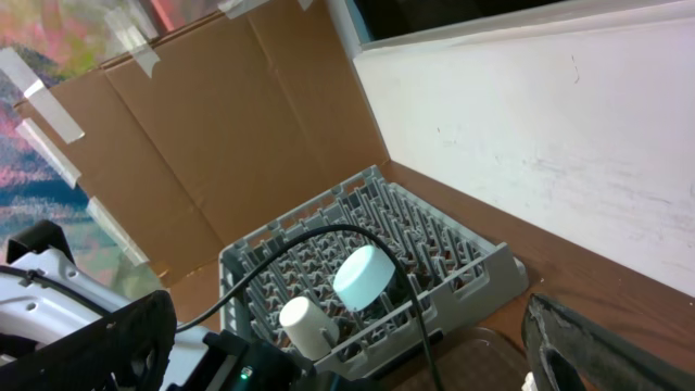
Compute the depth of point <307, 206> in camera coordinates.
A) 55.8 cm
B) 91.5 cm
B)
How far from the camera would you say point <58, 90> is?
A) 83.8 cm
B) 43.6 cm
A)
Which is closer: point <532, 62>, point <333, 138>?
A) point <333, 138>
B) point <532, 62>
B)
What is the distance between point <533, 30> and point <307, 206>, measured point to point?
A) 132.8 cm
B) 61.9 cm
B)
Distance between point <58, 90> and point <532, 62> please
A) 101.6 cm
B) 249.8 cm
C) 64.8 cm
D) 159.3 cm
A)
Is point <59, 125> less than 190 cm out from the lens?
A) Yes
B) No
A)
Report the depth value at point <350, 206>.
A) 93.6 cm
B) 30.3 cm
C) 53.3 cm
A)
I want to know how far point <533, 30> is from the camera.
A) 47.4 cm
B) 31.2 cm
A)
